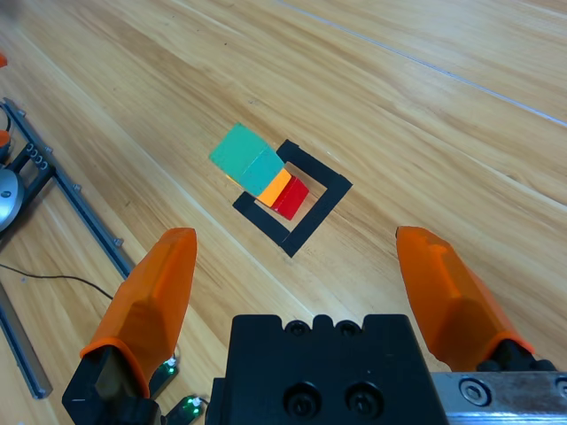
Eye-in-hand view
### Is the point at (x=394, y=170) set back farther from the camera than the point at (x=15, y=397)?
no

### The point at (x=323, y=57) is how far from the camera (inches)? Round it.
about 17 inches

### Check whether the distance from the camera to the point at (x=454, y=255) is below 2 inches.
no

### How far is the point at (x=318, y=81) from where the picture was taken (inches)? Round it.
about 17 inches

### Report the point-to-point distance between the point at (x=431, y=42) and the point at (x=229, y=290). In inches, please. Round it.
about 14 inches

### What's the distance from my viewpoint to the point at (x=229, y=290) (inches)? Round it.
about 15 inches

